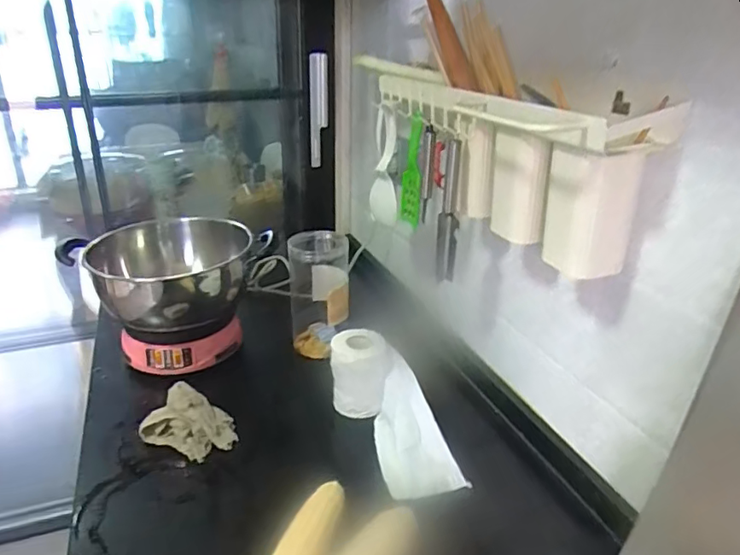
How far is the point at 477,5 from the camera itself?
726 millimetres

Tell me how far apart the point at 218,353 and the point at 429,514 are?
415 mm

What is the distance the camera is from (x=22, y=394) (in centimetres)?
193.5

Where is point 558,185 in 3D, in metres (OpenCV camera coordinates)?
(0.182, -0.089, 0.550)

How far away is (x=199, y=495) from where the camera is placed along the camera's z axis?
667 mm

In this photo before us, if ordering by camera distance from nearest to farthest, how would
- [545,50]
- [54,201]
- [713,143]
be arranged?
[713,143], [545,50], [54,201]

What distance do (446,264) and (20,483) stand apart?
1.99 m

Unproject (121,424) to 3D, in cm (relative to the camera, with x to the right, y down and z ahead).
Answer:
(-37.2, 22.1, 80.7)

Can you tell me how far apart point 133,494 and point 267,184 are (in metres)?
1.05

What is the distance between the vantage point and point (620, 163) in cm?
49.0

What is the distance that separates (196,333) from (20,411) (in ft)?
5.01

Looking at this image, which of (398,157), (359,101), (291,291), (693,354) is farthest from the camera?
(359,101)

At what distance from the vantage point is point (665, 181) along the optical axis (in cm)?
52.1

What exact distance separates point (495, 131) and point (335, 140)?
0.70 metres

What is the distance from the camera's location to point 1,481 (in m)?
1.94

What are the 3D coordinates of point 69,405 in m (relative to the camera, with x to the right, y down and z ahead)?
(-1.088, 0.462, 1.936)

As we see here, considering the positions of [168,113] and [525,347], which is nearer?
[525,347]

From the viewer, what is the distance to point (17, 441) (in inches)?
76.67

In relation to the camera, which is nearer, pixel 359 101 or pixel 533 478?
pixel 533 478

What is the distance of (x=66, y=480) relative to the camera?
6.481 feet

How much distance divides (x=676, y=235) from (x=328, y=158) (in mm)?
912

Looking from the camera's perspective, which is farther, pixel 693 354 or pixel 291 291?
pixel 291 291

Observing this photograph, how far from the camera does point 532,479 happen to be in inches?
28.43
